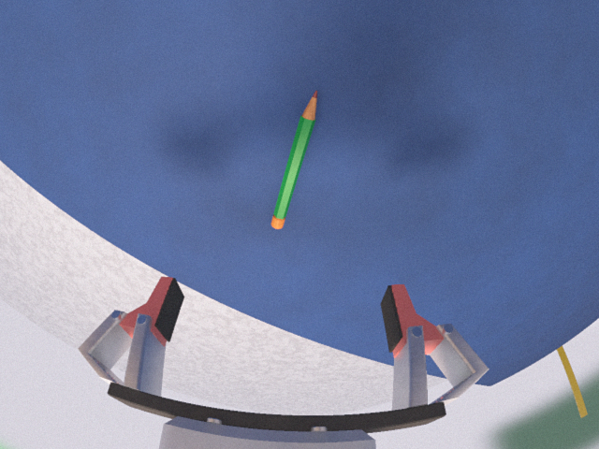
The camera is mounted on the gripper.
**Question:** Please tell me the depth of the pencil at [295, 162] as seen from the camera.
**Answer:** 6.2 inches

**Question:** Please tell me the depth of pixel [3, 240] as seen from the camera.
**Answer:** 49.9 inches

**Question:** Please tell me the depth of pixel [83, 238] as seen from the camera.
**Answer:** 49.0 inches

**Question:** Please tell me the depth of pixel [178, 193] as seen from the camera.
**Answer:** 7.1 inches

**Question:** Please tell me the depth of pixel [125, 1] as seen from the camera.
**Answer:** 3.6 inches

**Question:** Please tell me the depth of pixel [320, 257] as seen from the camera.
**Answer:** 8.9 inches

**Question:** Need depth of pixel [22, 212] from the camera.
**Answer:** 43.1 inches

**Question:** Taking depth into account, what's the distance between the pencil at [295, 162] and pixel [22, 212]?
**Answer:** 81.1 inches

